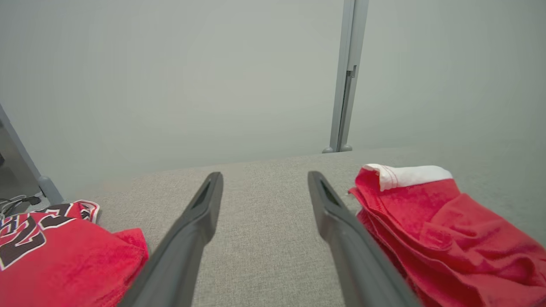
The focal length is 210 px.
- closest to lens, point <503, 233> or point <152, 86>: Point <503, 233>.
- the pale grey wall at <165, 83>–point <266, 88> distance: 284 millimetres.
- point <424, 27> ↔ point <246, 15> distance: 519 millimetres.
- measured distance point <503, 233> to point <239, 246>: 241 millimetres.
